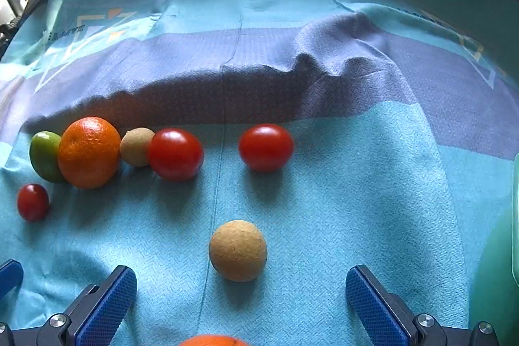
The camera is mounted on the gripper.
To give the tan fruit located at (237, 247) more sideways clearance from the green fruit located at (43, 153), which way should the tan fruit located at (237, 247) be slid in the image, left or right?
Right.
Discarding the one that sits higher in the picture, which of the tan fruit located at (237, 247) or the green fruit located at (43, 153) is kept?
The tan fruit.
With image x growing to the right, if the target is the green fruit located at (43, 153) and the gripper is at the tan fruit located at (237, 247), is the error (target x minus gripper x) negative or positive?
Negative.
